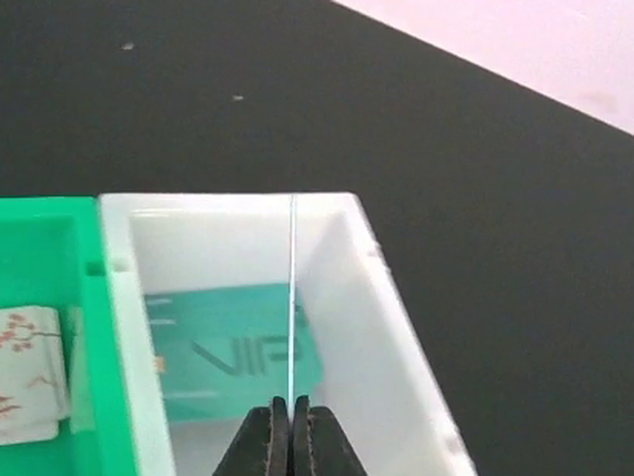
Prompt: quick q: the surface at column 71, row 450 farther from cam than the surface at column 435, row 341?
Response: No.

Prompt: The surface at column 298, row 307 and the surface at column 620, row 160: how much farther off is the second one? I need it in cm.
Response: 25.3 cm.

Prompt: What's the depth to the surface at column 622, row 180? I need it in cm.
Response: 55.4 cm.

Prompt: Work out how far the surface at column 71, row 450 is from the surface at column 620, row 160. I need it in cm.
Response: 53.3 cm.

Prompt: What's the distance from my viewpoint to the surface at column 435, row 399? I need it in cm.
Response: 24.1 cm.

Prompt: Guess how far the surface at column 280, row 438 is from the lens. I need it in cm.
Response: 8.0 cm.

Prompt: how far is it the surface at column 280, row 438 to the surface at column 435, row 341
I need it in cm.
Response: 29.4 cm.

